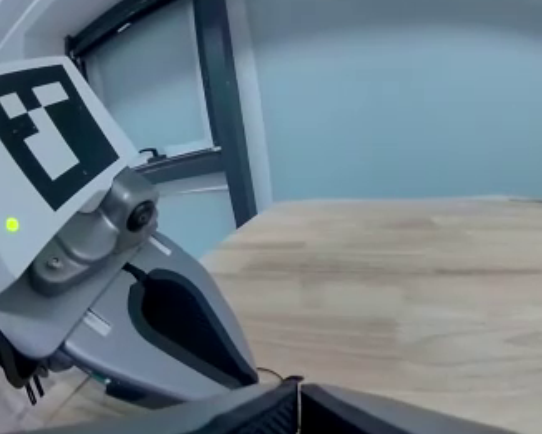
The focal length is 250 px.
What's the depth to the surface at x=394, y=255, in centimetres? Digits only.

31.4

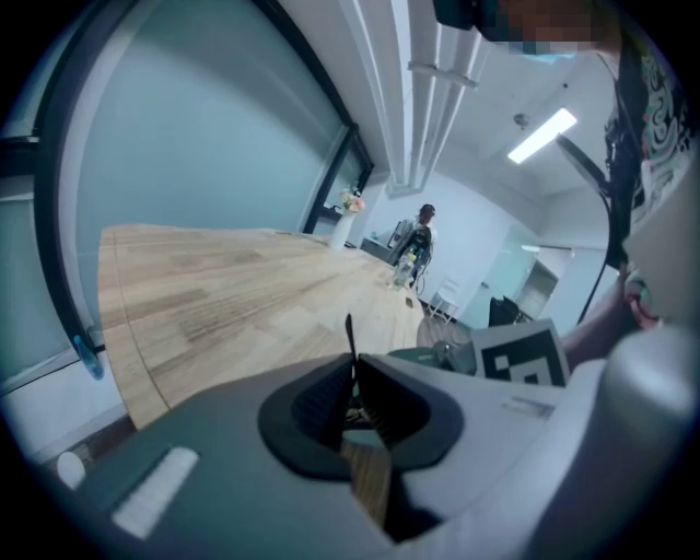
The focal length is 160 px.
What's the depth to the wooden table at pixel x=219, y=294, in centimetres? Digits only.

23.2

